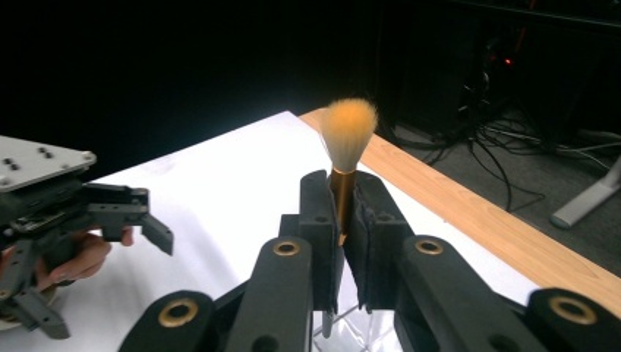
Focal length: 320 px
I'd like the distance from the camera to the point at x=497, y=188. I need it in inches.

57.3 inches or so.

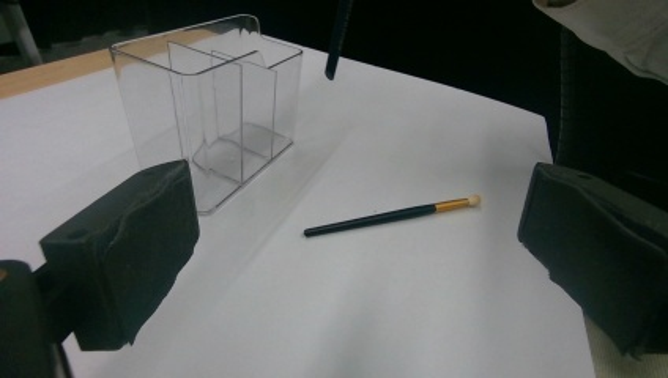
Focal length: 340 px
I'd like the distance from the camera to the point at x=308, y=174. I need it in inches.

11.6 inches or so.

